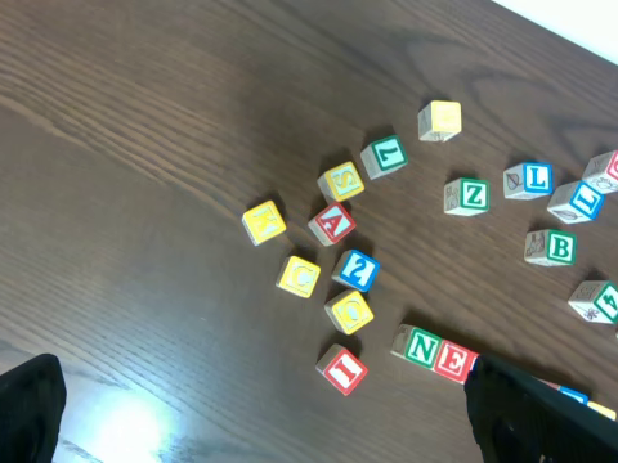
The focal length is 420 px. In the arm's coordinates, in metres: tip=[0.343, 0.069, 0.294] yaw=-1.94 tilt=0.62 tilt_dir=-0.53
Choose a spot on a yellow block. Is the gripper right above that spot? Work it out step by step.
Yellow block: at (263, 220)
Going straight down, the gripper lands at: (222, 315)
Offset right in the picture ≈ 0.033 m
Offset up in the picture ≈ 0.086 m
Picture right, in the arm's axes = (cos(yaw), sin(yaw)) = (cos(-1.94), sin(-1.94)) = (-0.361, -0.933)
Picture up, in the arm's axes = (-sin(yaw), cos(yaw)) = (0.933, -0.361)
Move = offset right × picture right + offset up × picture up = 0.033 × (-0.361, -0.933) + 0.086 × (0.933, -0.361) = (0.068, -0.062) m
Goal = tip + move = (0.343, 0.069) + (0.068, -0.062) = (0.411, 0.007) m
Distance to move = √(0.068² + (-0.062)²) = 0.092 m
Lined up (within 0.02 m)? 0.092 ≥ 0.02, so no
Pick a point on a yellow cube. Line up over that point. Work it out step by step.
Yellow cube: at (298, 281)
Going straight down, the gripper lands at: (222, 315)
Offset right in the picture ≈ 0.066 m
Offset up in the picture ≈ 0.032 m
Picture right, in the arm's axes = (cos(yaw), sin(yaw)) = (cos(-1.94), sin(-1.94)) = (-0.361, -0.933)
Picture up, in the arm's axes = (-sin(yaw), cos(yaw)) = (0.933, -0.361)
Move = offset right × picture right + offset up × picture up = 0.066 × (-0.361, -0.933) + 0.032 × (0.933, -0.361) = (0.006, -0.073) m
Goal = tip + move = (0.343, 0.069) + (0.006, -0.073) = (0.349, -0.004) m
Distance to move = √(0.006² + (-0.073)²) = 0.073 m
Lined up already (within 0.02 m)? 0.073 ≥ 0.02, so no
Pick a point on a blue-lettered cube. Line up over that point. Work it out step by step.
Blue-lettered cube: at (357, 268)
Going straight down, the gripper lands at: (222, 315)
Offset right in the picture ≈ 0.120 m
Offset up in the picture ≈ 0.044 m
Picture right, in the arm's axes = (cos(yaw), sin(yaw)) = (cos(-1.94), sin(-1.94)) = (-0.361, -0.933)
Picture up, in the arm's axes = (-sin(yaw), cos(yaw)) = (0.933, -0.361)
Move = offset right × picture right + offset up × picture up = 0.120 × (-0.361, -0.933) + 0.044 × (0.933, -0.361) = (-0.002, -0.128) m
Goal = tip + move = (0.343, 0.069) + (-0.002, -0.128) = (0.341, -0.059) m
Distance to move = √((-0.002)² + (-0.128)²) = 0.128 m
Lined up already (within 0.02 m)? 0.128 ≥ 0.02, so no
